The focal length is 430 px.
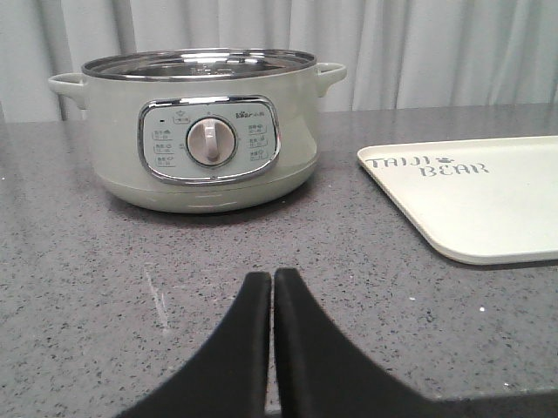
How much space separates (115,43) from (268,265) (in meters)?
0.577

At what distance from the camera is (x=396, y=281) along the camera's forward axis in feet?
1.031

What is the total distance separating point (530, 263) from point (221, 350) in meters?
0.327

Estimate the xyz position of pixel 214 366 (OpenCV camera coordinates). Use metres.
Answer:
(-0.009, 0.029, 0.073)

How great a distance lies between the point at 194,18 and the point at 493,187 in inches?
22.04

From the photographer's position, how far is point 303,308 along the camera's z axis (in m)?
0.094

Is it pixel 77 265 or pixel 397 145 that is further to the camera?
pixel 397 145

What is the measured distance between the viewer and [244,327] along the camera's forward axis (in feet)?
0.283

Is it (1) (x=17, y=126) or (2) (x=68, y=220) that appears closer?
(2) (x=68, y=220)

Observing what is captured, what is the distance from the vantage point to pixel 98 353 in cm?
25.7

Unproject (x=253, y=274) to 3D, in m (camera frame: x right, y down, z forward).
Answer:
(-0.004, 0.022, 0.111)

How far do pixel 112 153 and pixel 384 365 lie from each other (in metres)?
0.282

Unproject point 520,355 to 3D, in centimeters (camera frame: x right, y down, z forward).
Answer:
(14.3, 9.4, 24.8)

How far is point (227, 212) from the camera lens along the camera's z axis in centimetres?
42.3

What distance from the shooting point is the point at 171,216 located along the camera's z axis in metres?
0.416

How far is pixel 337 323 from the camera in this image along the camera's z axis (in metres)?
0.275

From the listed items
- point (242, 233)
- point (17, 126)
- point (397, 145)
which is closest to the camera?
point (242, 233)

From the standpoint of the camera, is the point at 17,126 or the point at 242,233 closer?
the point at 242,233

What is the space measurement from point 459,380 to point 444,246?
4.67 inches

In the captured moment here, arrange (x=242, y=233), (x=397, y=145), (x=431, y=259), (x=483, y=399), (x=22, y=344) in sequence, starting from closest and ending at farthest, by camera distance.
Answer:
(x=483, y=399) < (x=22, y=344) < (x=431, y=259) < (x=242, y=233) < (x=397, y=145)

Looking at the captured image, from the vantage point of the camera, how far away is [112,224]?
0.407 m

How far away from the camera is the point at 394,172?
0.499 metres

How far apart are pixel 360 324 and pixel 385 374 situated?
0.215m
